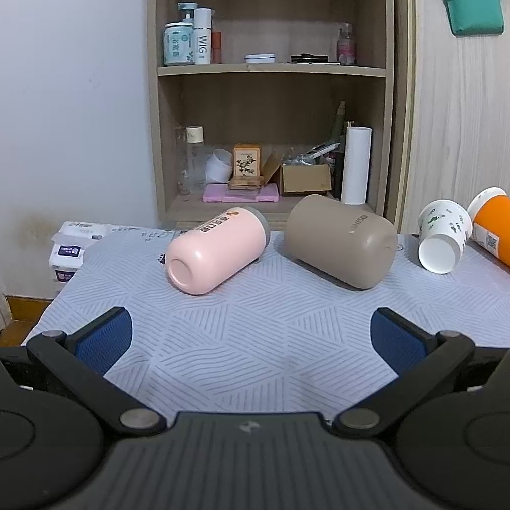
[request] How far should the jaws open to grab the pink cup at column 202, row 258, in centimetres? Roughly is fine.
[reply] 6
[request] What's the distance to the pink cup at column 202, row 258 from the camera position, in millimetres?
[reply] 338
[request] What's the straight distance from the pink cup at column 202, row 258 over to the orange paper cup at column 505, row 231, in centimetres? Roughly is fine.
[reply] 36
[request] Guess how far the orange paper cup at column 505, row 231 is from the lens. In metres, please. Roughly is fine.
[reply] 0.38
